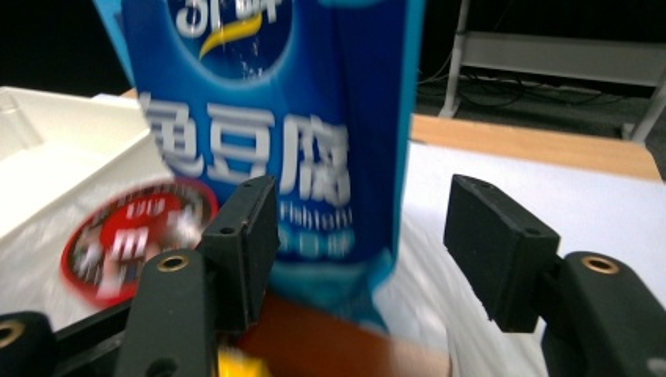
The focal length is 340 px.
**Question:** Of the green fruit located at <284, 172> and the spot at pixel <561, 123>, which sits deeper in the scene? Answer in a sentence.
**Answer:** No green fruit in view, so I can't say.

**Question:** Find a blue bag and give the pixel.
**Answer:** <275, 124>

